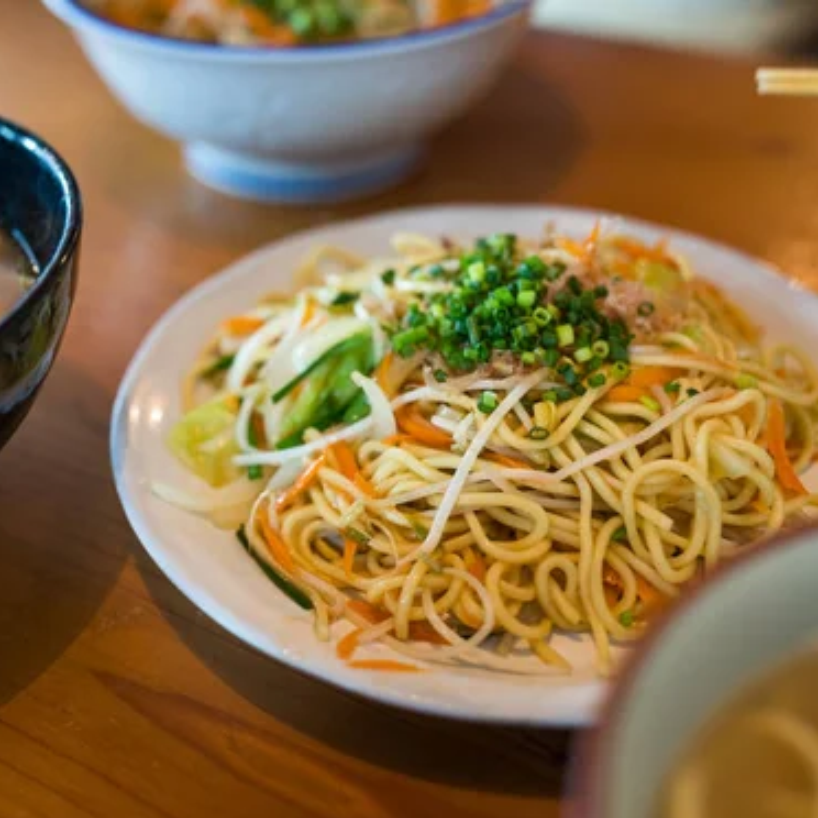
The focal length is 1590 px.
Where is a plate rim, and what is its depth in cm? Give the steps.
Position in the image: (262, 638)
Edges: (157, 559), (790, 275)
Size in the image = √((790 - 157)² + (559 - 275)²) = 694 px
True size ≈ 18.4 cm
Distance = focal length × true size / size in the image = 1590 × 18.4 / 694 = 42.2 cm
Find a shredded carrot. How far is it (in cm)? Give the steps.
Position in the image: (781, 451)
Edges: (770, 401), (792, 493)
Size in the image = √((792 - 770)² + (493 - 401)²) = 95 px
True size ≈ 2.8 cm
Distance = focal length × true size / size in the image = 1590 × 2.8 / 95 = 46.9 cm
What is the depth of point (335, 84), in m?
0.574
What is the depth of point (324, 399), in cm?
49.6
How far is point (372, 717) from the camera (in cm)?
42.6
